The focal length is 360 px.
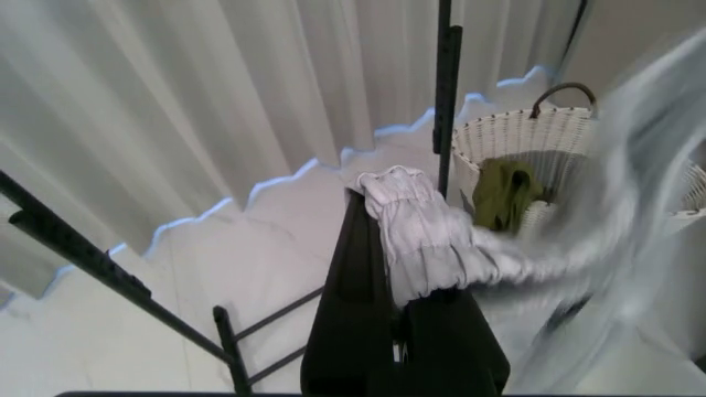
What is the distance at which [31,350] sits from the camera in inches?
45.80

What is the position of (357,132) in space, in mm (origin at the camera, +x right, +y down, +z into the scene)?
(25, -278, 1467)

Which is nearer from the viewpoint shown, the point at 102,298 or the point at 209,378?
the point at 209,378

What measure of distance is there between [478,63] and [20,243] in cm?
184.8

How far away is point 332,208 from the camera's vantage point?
54.26 inches

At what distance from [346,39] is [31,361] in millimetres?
1472

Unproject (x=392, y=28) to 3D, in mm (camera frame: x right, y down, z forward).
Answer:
(141, -605, 1243)

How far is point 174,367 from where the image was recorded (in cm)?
106.7

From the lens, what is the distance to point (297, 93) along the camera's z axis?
49.71 inches

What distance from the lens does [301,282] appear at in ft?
3.908

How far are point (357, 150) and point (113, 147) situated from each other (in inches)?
35.20

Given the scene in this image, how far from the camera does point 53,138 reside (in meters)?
1.024

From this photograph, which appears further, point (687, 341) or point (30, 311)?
point (30, 311)

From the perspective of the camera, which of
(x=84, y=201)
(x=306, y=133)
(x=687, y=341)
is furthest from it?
(x=306, y=133)

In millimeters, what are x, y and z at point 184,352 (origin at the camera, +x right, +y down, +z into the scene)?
(-517, 471, 1093)

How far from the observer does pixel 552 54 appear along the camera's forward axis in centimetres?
165.4

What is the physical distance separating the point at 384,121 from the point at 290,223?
1.950 feet

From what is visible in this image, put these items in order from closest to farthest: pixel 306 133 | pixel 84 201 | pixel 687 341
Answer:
pixel 687 341 → pixel 84 201 → pixel 306 133

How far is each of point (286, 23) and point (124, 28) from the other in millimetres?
435

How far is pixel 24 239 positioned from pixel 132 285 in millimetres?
894

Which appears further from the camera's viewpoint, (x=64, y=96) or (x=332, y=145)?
(x=332, y=145)

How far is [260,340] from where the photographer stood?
1.086 m

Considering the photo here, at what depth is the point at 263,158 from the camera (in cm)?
139.8
